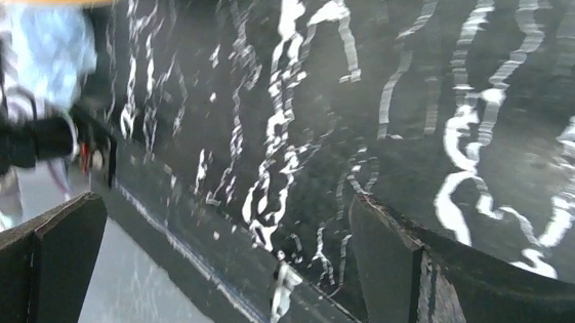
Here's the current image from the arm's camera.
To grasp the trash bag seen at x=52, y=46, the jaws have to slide left.
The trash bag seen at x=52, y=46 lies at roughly 49.2 cm from the camera.
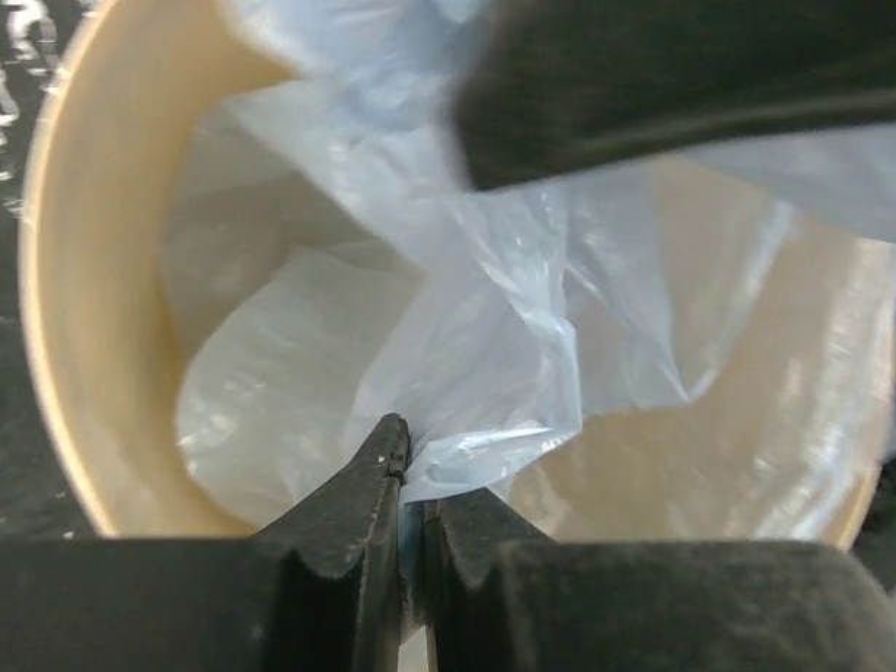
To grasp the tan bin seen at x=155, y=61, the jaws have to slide left.
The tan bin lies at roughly 15.8 cm from the camera.
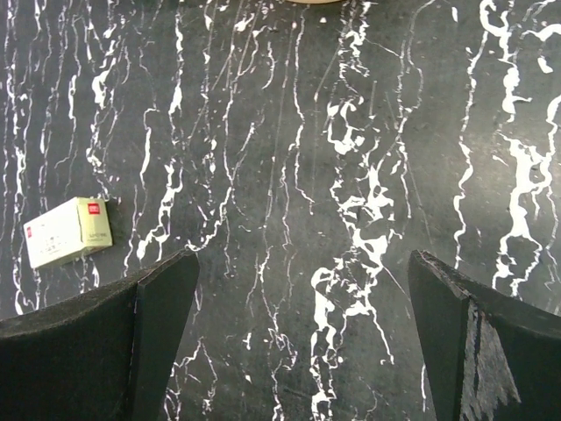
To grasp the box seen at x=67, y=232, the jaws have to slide left.
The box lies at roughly 41.0 cm from the camera.
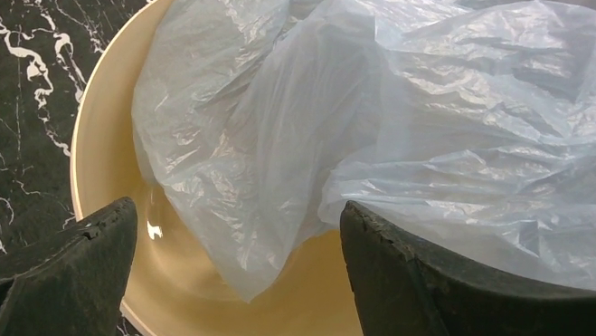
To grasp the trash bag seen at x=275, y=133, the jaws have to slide right.
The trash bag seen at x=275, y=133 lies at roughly 18.0 cm from the camera.
